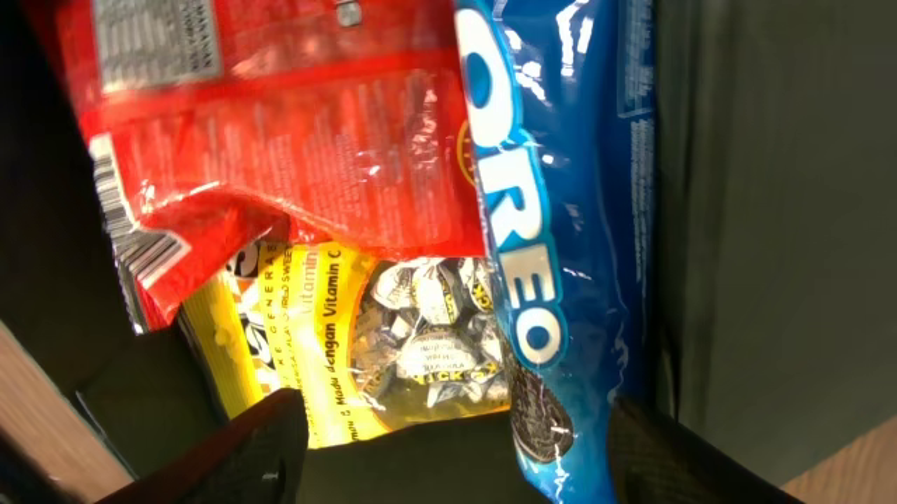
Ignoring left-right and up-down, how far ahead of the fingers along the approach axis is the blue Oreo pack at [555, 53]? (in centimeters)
Roughly 2.9 centimeters ahead of the tips.
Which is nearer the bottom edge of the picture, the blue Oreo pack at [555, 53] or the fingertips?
The fingertips are closer to the bottom edge than the blue Oreo pack at [555, 53].
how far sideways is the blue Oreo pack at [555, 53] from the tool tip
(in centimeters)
Roughly 2.2 centimeters to the right for the blue Oreo pack at [555, 53].
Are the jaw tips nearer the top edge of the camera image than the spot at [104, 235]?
No.
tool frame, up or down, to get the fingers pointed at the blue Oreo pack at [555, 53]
In the gripper's own frame, pointing straight at the blue Oreo pack at [555, 53] requires the gripper to move up.
